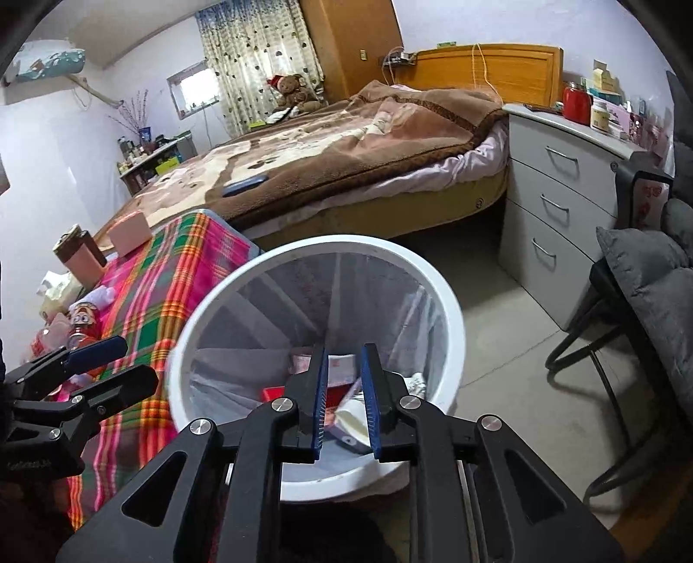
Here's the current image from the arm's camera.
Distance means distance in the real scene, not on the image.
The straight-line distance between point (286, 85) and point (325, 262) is 250.7 centimeters.
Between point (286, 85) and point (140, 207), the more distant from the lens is point (286, 85).
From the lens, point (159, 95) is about 164.6 centimeters away.
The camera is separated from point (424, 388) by 22.9 centimeters.
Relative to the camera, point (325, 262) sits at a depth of 28.3 centimeters.
